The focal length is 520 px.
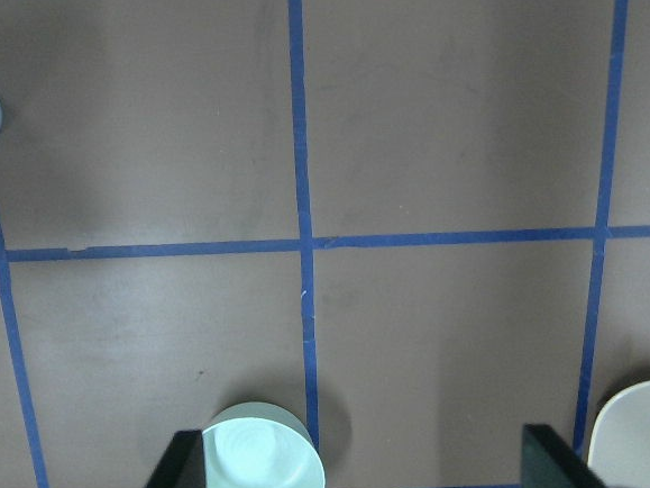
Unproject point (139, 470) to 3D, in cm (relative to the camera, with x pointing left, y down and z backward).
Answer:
(16.5, 20.2, -46.2)

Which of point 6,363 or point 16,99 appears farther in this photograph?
point 6,363

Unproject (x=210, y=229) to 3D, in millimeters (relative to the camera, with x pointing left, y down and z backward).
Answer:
(90, -11, -409)

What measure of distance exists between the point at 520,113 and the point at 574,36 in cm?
6.4

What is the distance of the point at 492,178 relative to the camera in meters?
0.403

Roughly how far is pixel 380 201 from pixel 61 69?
256 millimetres

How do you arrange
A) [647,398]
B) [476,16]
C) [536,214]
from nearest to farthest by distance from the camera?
[476,16], [536,214], [647,398]

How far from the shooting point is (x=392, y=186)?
40.3 centimetres

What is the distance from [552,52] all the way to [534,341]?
0.752ft

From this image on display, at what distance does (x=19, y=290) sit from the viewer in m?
0.420

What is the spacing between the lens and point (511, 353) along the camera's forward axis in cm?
43.8

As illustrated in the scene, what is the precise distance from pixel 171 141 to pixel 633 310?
0.398 meters

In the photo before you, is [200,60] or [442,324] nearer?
[200,60]

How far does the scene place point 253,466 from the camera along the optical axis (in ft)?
1.509

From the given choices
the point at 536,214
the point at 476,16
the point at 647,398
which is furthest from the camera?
the point at 647,398

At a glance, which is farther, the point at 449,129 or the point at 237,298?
the point at 237,298

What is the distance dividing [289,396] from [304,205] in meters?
0.167

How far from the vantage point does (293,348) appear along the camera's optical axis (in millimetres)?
435

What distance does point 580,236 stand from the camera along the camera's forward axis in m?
0.415

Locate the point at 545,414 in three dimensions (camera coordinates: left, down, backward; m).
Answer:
(-0.193, 0.149, -0.453)

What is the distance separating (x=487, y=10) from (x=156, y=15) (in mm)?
237

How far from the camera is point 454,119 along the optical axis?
1.284 feet

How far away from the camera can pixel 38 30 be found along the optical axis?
37.3 cm
